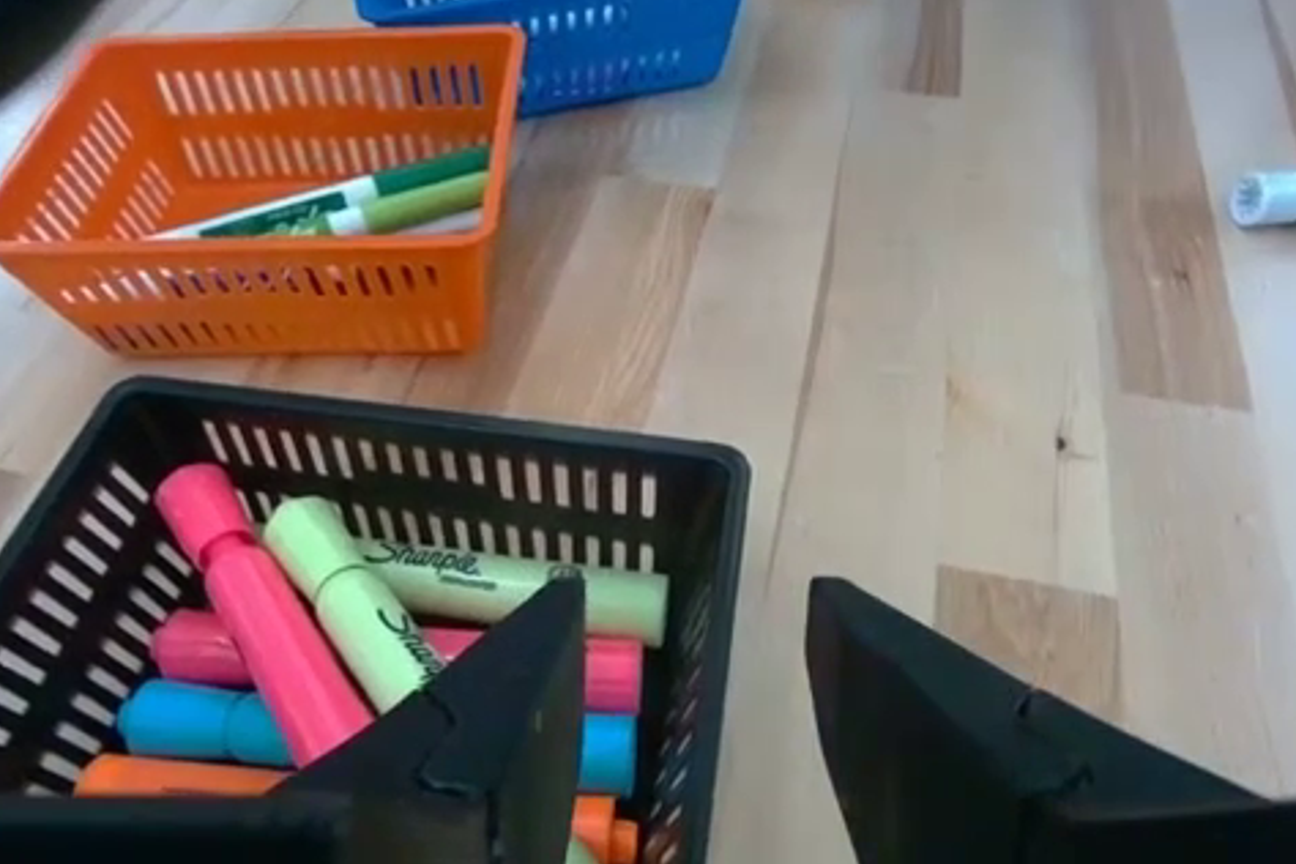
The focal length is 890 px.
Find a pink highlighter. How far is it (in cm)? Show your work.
Position in the image: (307, 690)
Edges: (223, 628), (290, 587)
Size in the image = sqrt((290 - 223)**2 + (628 - 587)**2) = 79 px
True size ~ 1.7 cm
Depth = focal length * true size / size in the image = 890 * 1.7 / 79 = 19.2 cm
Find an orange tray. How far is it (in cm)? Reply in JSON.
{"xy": [198, 127], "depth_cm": 32.4}
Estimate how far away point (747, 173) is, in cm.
33.8
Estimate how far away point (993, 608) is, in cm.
22.9
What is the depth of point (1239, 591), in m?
0.229
